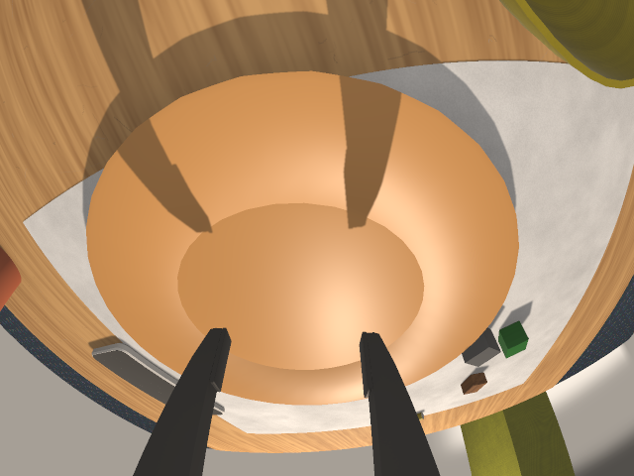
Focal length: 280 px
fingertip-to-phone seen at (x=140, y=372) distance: 20.8cm
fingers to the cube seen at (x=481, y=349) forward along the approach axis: 1.7cm
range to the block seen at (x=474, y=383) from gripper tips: 23.1cm
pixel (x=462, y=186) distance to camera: 10.3cm
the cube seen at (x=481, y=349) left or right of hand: right
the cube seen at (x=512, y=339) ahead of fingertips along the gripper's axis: 2.5cm
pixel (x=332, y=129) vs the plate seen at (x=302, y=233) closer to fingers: the plate seen at (x=302, y=233)
